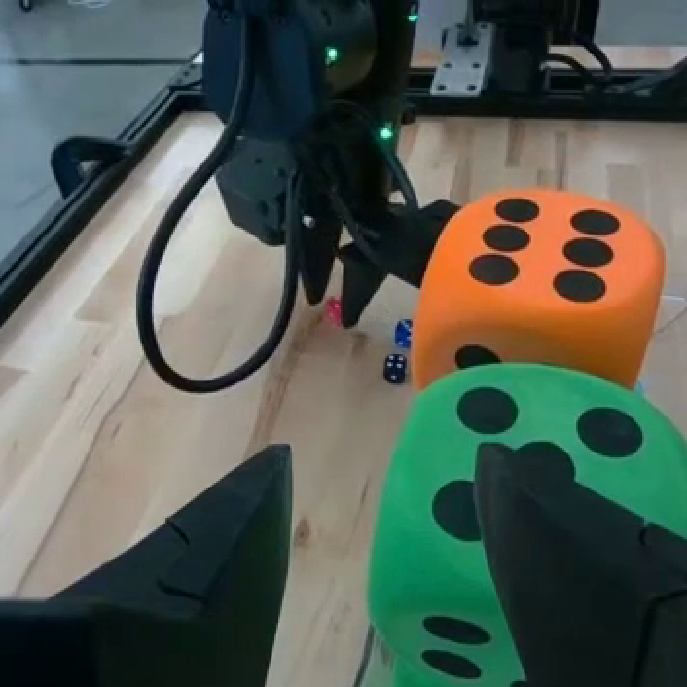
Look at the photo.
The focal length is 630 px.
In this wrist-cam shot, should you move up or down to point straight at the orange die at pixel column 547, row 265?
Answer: up
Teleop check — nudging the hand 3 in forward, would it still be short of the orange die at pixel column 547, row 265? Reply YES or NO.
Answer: YES
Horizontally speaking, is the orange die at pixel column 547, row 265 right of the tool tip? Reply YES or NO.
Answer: YES
